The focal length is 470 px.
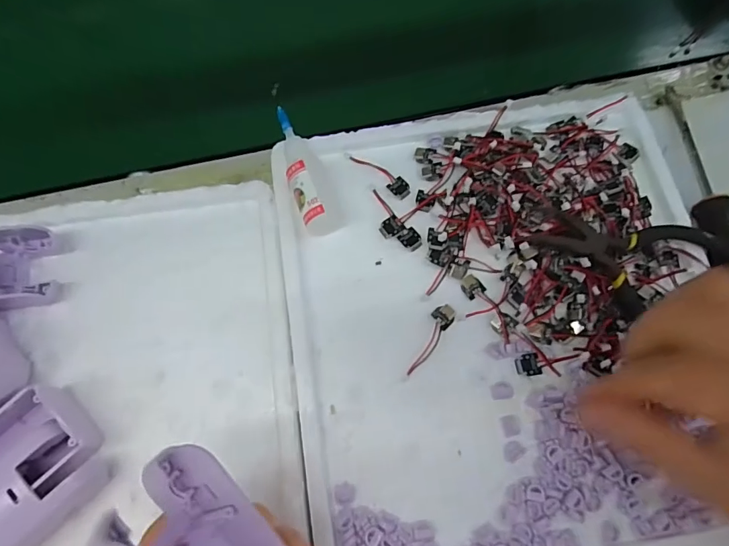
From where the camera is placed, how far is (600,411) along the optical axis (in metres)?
0.204

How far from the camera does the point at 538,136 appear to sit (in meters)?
0.310

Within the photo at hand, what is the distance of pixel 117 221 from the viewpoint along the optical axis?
11.67 inches

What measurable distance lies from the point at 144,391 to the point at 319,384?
100 mm

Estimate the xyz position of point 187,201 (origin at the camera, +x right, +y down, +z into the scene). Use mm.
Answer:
(-113, -46, 298)

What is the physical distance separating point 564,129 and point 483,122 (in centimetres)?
5.6

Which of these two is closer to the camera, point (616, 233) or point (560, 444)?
point (560, 444)

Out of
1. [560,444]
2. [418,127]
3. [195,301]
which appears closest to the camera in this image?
[560,444]

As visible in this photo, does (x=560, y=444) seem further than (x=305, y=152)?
No

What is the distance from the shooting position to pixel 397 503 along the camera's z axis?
0.816 ft

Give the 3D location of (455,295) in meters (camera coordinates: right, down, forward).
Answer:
(0.055, 0.014, 0.282)

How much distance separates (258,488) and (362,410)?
6.7cm

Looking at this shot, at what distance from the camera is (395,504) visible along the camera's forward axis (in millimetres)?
249

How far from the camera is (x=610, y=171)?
304 millimetres

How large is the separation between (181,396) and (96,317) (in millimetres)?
74

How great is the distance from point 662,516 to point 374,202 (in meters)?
0.235

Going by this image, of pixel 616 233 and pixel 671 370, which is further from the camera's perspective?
pixel 616 233

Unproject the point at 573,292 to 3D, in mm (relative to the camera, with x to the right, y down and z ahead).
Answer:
(123, 11, 275)

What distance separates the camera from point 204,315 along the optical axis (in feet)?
0.921

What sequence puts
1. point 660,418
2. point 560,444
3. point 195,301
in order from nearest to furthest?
point 660,418
point 560,444
point 195,301

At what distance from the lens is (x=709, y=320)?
0.630 ft

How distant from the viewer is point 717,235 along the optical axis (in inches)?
11.71

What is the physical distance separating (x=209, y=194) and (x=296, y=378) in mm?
130
